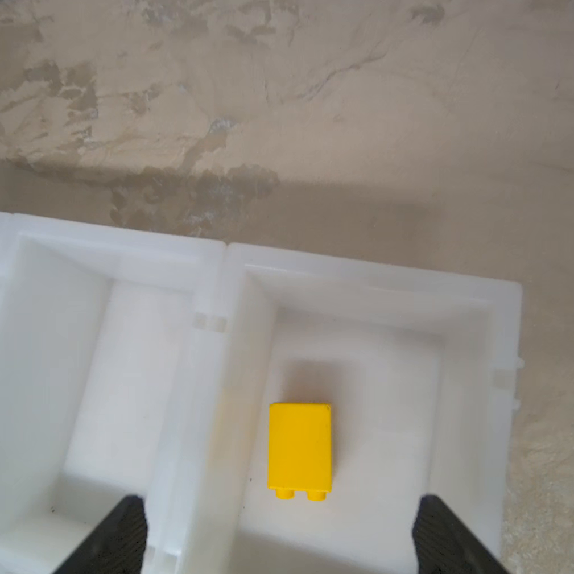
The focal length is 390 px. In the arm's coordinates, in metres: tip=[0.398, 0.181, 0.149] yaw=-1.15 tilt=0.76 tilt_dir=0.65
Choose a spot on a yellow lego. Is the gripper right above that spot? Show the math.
Yellow lego: at (300, 424)
Going straight down, the gripper lands at: (319, 470)
Error right in the picture ≈ -0.009 m
Error up in the picture ≈ 0.021 m
Picture right, in the arm's axes = (cos(yaw), sin(yaw)) = (cos(-1.15), sin(-1.15)) = (0.408, -0.913)
Picture up, in the arm's axes = (-sin(yaw), cos(yaw)) = (0.913, 0.408)
Move = error right × picture right + error up × picture up = -0.009 × (0.408, -0.913) + 0.021 × (0.913, 0.408) = (0.016, 0.017) m
New position = tip + move = (0.398, 0.181) + (0.016, 0.017) = (0.414, 0.198) m
Length of the move = √(0.016² + 0.017²) = 0.023 m
Lined up (within 0.02 m)? 0.023 ≥ 0.02, so no
